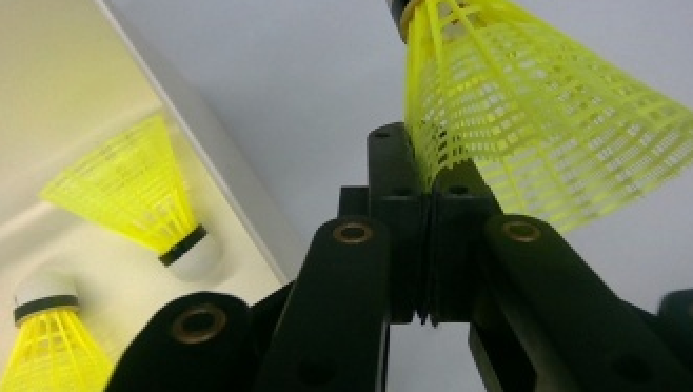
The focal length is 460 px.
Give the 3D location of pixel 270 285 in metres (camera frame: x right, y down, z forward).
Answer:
(-0.041, 0.049, 0.256)

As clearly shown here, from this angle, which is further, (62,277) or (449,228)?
(62,277)

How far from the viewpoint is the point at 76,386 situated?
222 mm

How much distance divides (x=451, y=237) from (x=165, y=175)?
0.625ft

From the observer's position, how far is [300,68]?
0.269 m

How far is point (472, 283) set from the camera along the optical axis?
0.275 feet

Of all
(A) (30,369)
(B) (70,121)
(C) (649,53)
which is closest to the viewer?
(A) (30,369)

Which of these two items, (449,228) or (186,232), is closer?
(449,228)

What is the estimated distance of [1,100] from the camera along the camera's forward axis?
0.208 metres

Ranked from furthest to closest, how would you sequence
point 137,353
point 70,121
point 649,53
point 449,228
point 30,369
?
1. point 649,53
2. point 70,121
3. point 30,369
4. point 449,228
5. point 137,353

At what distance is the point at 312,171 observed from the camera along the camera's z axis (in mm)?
266

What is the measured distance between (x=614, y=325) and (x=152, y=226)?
22.1 centimetres

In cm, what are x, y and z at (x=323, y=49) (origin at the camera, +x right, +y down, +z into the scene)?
(-1.3, -8.7, 27.0)

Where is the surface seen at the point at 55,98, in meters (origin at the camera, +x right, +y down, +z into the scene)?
(-0.138, -0.047, 0.224)

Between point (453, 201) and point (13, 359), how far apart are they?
0.239m

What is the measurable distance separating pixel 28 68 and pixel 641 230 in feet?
1.074

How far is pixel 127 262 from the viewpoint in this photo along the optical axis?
0.844 ft

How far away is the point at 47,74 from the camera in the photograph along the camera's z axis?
0.682ft

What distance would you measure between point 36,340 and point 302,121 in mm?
169

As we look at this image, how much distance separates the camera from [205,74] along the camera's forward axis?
0.268 m

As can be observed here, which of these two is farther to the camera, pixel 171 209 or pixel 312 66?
pixel 312 66

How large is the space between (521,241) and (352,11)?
0.762ft

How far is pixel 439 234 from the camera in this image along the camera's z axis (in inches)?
3.24
